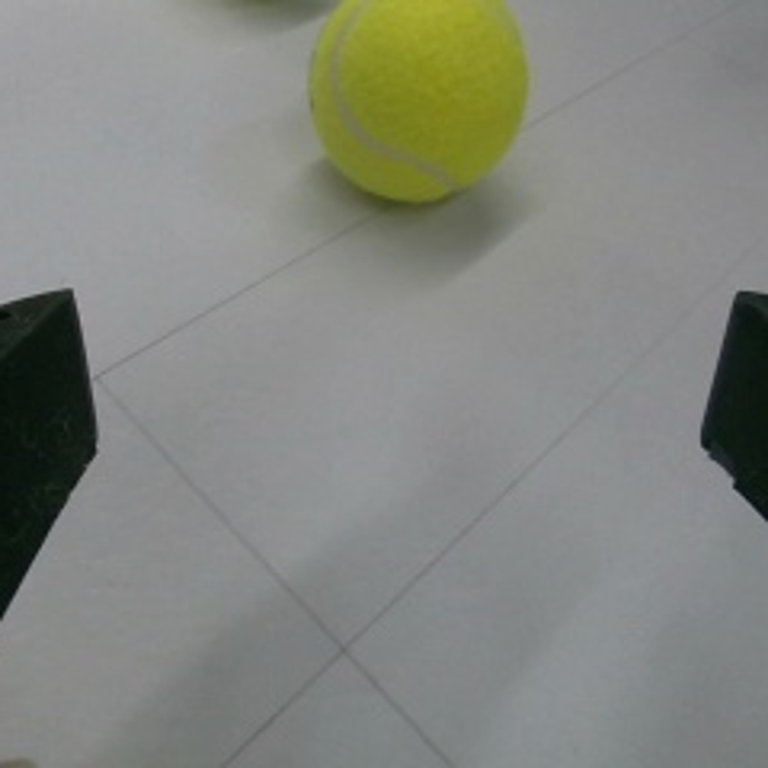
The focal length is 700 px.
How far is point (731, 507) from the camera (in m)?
0.171
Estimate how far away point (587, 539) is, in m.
0.162
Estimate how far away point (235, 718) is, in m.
0.131
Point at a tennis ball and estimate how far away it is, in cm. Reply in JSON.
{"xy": [417, 72], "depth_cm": 18.3}
